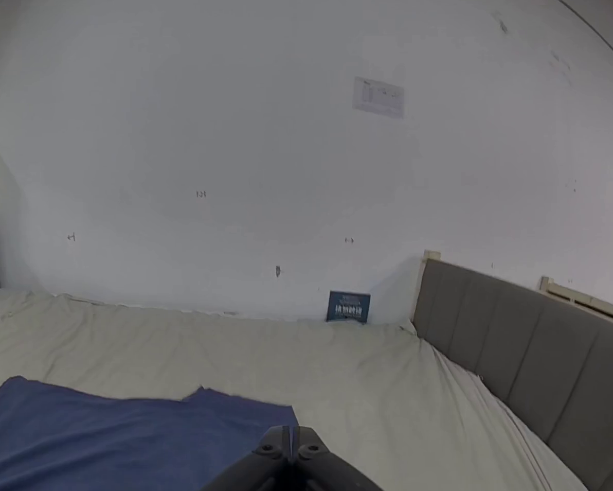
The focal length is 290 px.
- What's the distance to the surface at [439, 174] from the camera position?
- 120.4 centimetres
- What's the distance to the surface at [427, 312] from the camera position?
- 101.3 centimetres
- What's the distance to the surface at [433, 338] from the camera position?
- 91.2 centimetres
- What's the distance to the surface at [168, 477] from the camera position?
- 29.4 centimetres
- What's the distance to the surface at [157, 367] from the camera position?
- 59.0 centimetres
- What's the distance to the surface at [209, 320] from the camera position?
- 98.9 centimetres
